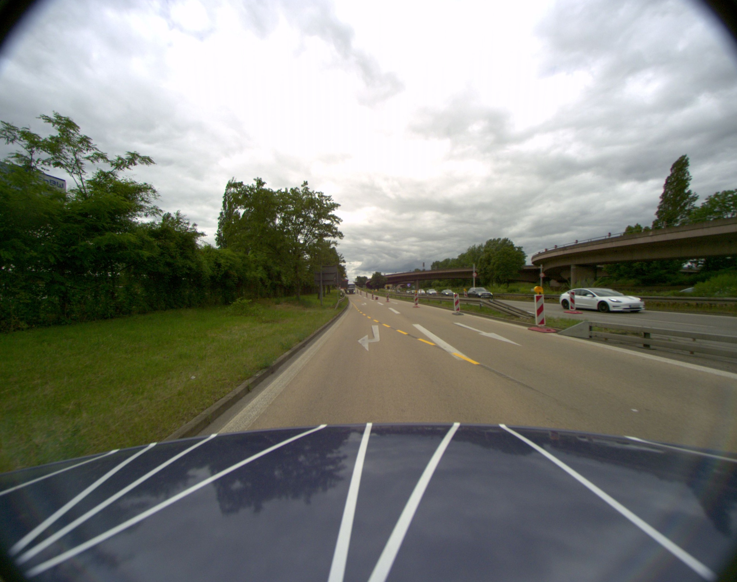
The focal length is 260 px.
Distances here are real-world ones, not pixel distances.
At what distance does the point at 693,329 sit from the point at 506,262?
208 feet

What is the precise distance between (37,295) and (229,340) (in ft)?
17.8

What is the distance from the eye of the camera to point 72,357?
5540 millimetres

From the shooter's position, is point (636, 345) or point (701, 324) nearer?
point (636, 345)

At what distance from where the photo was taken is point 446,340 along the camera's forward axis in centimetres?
855

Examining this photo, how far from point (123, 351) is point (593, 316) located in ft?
64.9

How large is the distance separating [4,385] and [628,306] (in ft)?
75.6

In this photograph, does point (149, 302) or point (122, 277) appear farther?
point (149, 302)

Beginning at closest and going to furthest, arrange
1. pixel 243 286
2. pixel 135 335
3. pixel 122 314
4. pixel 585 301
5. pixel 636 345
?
pixel 636 345 < pixel 135 335 < pixel 122 314 < pixel 585 301 < pixel 243 286

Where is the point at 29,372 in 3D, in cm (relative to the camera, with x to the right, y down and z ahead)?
(-616, 142, 469)

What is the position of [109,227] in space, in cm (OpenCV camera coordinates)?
(-904, -232, 899)

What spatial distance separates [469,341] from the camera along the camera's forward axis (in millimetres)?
8229

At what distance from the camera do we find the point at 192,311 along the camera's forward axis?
13.3m

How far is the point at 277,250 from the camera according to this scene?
21.3 metres

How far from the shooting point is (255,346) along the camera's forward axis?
6.99 metres

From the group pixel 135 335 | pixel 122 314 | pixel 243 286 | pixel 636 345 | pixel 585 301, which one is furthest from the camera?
pixel 243 286

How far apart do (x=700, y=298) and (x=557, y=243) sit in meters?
37.8

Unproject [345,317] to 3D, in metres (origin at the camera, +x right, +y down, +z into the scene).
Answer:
(-1.59, 1.53, 17.04)

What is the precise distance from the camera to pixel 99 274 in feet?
30.4

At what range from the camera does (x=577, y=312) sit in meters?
16.2

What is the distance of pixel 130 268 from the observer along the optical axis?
10.8 m

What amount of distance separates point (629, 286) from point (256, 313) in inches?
2107

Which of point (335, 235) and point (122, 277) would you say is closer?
point (122, 277)
